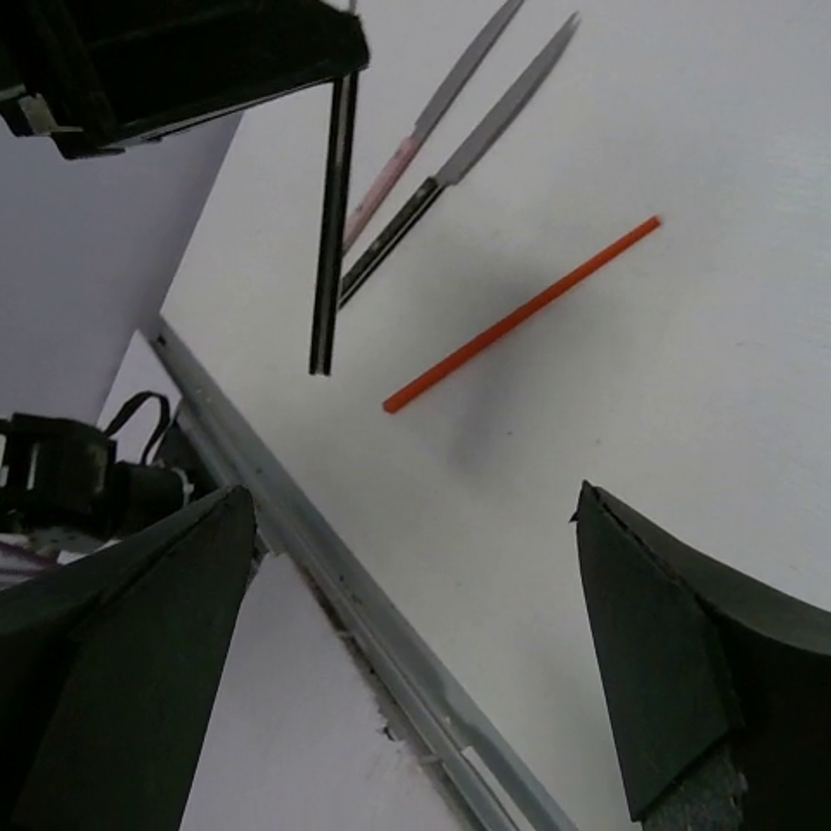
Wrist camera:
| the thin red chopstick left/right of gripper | right |
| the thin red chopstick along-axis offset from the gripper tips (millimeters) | 184 |
